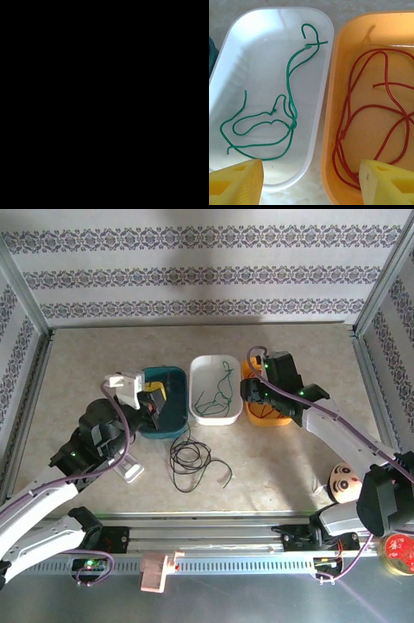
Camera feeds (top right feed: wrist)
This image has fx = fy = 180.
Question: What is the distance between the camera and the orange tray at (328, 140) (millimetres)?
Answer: about 197mm

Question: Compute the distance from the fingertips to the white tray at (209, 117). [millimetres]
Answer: about 212mm

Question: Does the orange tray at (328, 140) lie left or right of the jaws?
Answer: right

